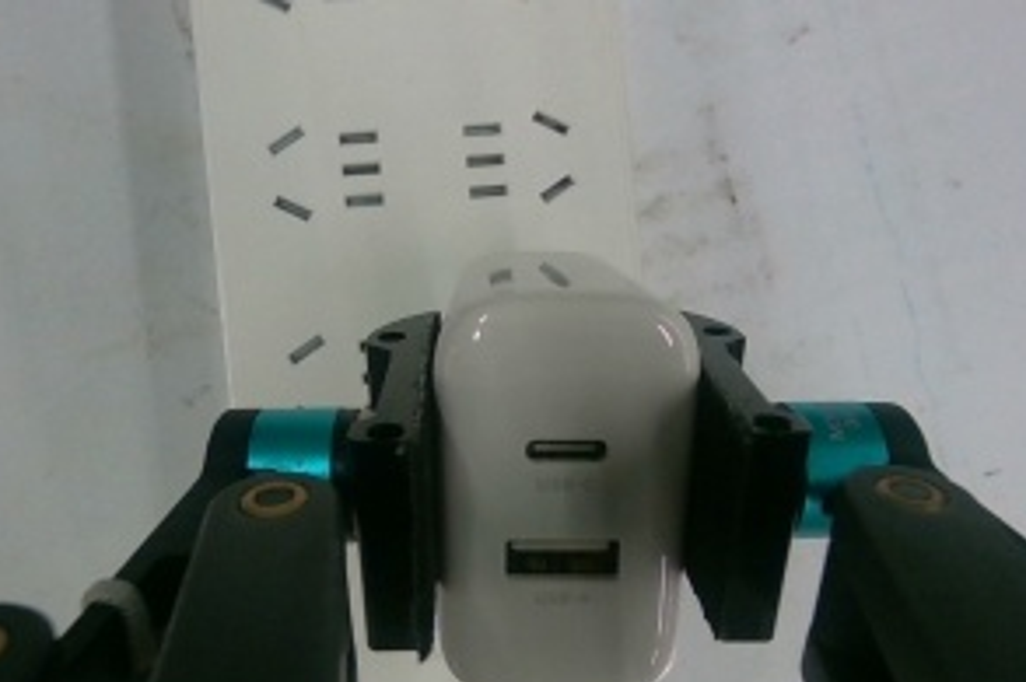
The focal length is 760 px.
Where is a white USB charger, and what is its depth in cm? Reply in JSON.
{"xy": [551, 487], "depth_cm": 9.7}
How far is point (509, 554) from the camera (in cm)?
10.1
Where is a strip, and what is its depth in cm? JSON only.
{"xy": [411, 159], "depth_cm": 15.5}
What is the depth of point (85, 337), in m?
0.18
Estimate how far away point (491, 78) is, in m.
0.16
